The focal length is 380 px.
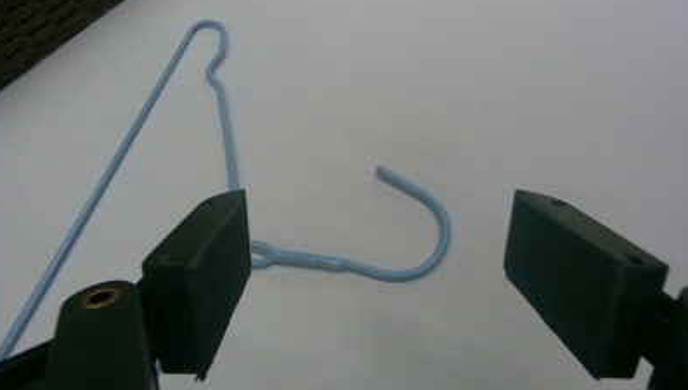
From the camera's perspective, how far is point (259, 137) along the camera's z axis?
8.95 inches

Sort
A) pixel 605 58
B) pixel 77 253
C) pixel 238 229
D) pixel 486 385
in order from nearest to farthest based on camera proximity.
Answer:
pixel 238 229 < pixel 486 385 < pixel 77 253 < pixel 605 58

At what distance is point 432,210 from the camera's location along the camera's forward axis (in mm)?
183

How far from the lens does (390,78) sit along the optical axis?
0.239 metres

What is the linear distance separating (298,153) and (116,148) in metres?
0.123

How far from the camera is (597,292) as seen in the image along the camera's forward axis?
0.228 feet

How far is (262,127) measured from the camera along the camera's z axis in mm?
232

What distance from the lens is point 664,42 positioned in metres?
0.222

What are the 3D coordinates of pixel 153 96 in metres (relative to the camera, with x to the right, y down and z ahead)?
(-0.134, -0.070, 0.264)

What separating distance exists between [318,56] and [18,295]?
22.2 centimetres

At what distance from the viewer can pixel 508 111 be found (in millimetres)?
210

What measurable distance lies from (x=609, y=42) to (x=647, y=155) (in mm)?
88

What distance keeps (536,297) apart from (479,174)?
0.364 feet

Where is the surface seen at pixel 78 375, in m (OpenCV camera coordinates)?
(-0.035, 0.024, 0.049)

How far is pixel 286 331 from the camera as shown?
161 millimetres

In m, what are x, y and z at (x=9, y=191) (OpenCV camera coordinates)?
(-0.210, -0.002, 0.234)

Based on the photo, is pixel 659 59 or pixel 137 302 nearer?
pixel 137 302

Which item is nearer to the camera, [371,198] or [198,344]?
[198,344]

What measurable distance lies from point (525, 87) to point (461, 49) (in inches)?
1.99

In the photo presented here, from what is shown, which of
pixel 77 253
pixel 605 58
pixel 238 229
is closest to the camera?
pixel 238 229

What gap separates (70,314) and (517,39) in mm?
268

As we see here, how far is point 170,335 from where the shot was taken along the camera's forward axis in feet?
0.223

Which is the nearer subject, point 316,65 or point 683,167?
point 683,167
